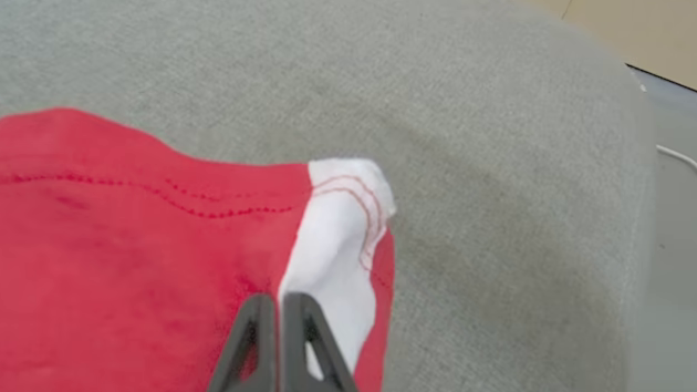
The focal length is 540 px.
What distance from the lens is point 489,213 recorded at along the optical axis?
24.9 centimetres

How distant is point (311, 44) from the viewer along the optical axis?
32.8cm

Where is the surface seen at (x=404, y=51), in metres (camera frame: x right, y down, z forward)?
(0.032, -0.087, 0.346)

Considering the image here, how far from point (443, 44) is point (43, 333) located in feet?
1.007

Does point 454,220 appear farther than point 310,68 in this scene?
No

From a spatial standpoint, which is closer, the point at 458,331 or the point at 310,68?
the point at 458,331

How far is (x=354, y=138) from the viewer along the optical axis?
0.868 ft

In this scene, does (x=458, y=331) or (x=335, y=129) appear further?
(x=335, y=129)

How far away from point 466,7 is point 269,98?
200 millimetres

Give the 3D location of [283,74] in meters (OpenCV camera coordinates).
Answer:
(-0.035, -0.065, 0.295)

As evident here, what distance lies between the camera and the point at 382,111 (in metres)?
0.290

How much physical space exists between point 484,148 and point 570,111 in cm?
7.7

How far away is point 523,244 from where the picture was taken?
0.785 feet

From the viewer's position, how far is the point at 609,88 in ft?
1.207

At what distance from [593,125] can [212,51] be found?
21.4cm

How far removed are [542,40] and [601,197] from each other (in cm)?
15.5

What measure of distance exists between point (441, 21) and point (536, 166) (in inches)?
5.85

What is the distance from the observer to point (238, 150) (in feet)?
0.771

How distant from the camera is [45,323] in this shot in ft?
0.376

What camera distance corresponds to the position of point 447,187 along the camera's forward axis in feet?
0.833

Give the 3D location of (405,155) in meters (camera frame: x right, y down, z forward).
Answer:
(0.025, -0.019, 0.264)
